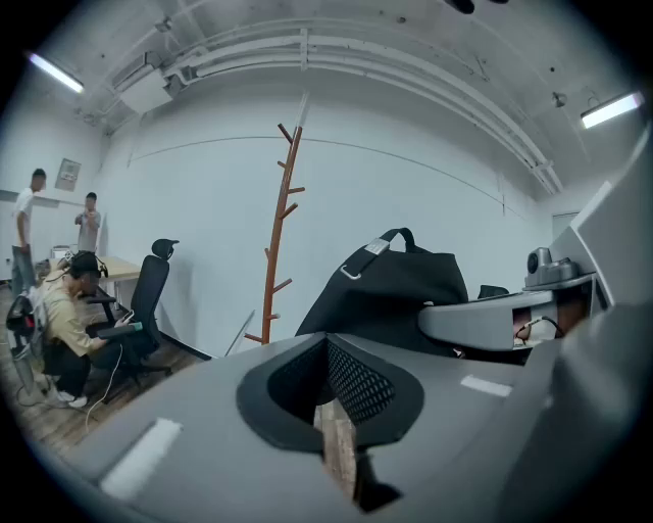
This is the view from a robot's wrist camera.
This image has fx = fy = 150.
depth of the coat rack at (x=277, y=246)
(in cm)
~56 cm
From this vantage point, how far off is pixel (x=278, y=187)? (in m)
~1.15 m
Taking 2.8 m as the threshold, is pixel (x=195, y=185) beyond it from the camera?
nope
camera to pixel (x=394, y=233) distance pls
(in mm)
~160 mm
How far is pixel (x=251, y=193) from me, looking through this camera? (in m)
~1.15 m
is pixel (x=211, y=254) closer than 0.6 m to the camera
nope
